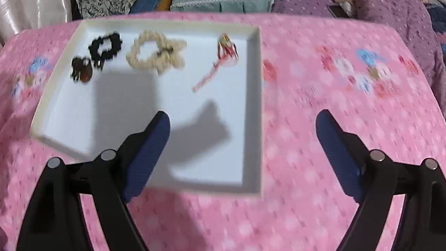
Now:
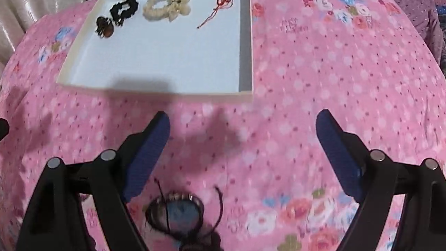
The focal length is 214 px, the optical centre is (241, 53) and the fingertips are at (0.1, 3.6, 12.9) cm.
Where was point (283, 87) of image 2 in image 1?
[293, 179]
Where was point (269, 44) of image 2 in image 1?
[281, 122]
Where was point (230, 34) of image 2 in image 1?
[233, 103]
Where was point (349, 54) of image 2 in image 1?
[368, 135]
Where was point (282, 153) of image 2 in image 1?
[286, 247]
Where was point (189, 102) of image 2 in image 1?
[183, 189]
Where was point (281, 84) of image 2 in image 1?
[291, 175]
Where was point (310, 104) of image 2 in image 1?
[321, 196]
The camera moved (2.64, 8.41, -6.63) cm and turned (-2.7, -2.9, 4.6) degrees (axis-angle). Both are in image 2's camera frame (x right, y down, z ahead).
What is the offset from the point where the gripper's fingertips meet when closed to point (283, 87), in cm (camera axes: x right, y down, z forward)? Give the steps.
Same point in image 1: (293, 179)
Lens distortion: too large to triangulate
Depth by eye ~ 28.2 cm
Right of the camera = (x - centre x) * depth / focal length = (283 - 241) * 28.2 / 214 = 5.5 cm
Down from the camera = (y - centre y) * depth / focal length = (87 - 53) * 28.2 / 214 = 4.5 cm
Offset = (right, down, depth) - fingertips = (5.5, 4.5, 28.2) - (0.1, 3.6, 12.9) = (5.4, 0.9, 15.3) cm
Is that point where the fingertips would close? no
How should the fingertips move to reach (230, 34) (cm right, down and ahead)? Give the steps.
Same point in image 1: (233, 103)
Lens distortion: small
With the camera's turn undone = (233, 103) rotated by (2.7, 2.9, -4.6) degrees = (247, 93)
Disparity in y = 93 - 34 = 59 px
Pixels from centre = 93 - 53 = 40 px
Depth = (focal length * move down - pixels from centre * move ahead) / disparity = (214 * 8.41 - 40 * (-6.63)) / 59 = (1799.74 - (-265.2)) / 59 = 2064.94 / 59 = 35.0 cm
Right of the camera = (x - centre x) * depth / focal length = (230 - 241) * 35.0 / 214 = -1.8 cm
Down from the camera = (y - centre y) * depth / focal length = (34 - 53) * 35.0 / 214 = -3.1 cm
Offset = (right, down, depth) - fingertips = (-1.8, -3.1, 35.0) - (0.1, 3.6, 12.9) = (-1.9, -6.7, 22.1) cm
Is that point where the fingertips would close? no
